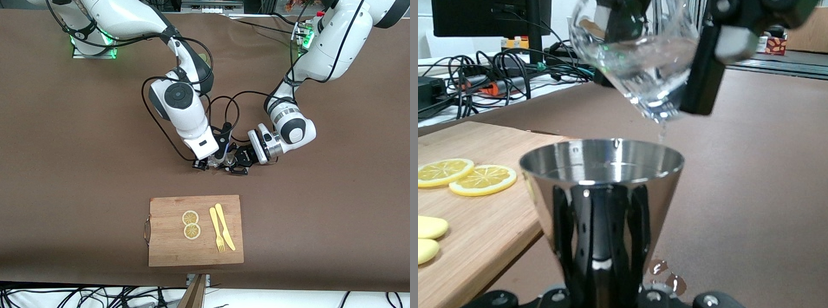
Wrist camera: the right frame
Prompt: The jigger at (x=601, y=193) is less than 100 millimetres from camera, true? (yes/no)
Response: Yes

Prompt: please estimate depth for the surface at (x=764, y=307)
Use mm. Reply in plain English.
Response: It's roughly 214 millimetres from the lens.

Prompt: Which of the two, the surface at (x=659, y=290) or the surface at (x=522, y=27), is further from the camera? Reply in plain English.
Response: Looks like the surface at (x=522, y=27).

Prompt: distance camera the surface at (x=799, y=108)
Use mm. Reply in plain English.
Response: 742 millimetres or so.

